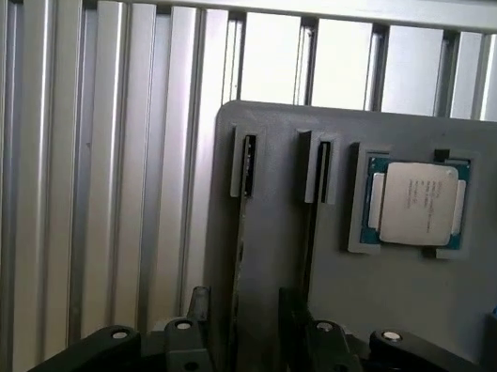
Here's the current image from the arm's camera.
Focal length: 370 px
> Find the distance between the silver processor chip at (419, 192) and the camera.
about 19 centimeters
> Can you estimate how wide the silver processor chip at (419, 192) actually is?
about 4 centimeters
